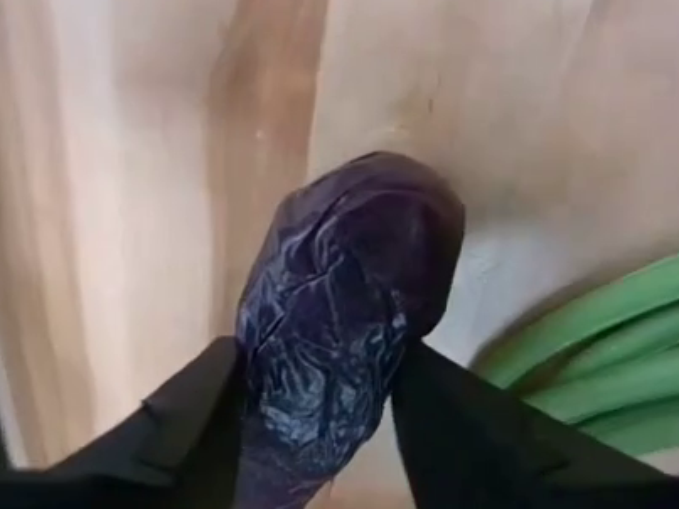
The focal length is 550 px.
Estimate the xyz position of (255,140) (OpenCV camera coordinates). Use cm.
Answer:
(-2.0, -2.6, 12.7)

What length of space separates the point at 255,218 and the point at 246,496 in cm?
6.6

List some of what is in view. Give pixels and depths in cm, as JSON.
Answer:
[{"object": "long green bean stalks", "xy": [678, 332], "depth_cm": 12.1}, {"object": "purple eggplant", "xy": [358, 300], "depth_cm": 9.1}]

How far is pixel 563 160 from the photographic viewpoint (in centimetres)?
11.2

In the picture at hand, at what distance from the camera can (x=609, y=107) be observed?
0.348ft

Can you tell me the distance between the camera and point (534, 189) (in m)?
0.116

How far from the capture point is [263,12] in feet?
0.368

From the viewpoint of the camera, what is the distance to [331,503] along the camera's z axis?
0.558 feet

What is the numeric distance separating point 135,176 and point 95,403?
9.4 cm

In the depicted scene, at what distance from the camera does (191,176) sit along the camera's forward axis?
0.135 m

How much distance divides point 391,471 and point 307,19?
0.122m

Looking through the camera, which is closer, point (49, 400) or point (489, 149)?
point (489, 149)

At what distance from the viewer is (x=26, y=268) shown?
0.154 meters

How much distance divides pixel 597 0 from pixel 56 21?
11.2 cm

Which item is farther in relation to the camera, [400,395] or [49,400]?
[49,400]

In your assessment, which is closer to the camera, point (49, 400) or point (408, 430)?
point (408, 430)

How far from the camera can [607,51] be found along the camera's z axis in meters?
0.102

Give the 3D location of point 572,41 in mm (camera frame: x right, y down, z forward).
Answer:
(41, -38, 102)
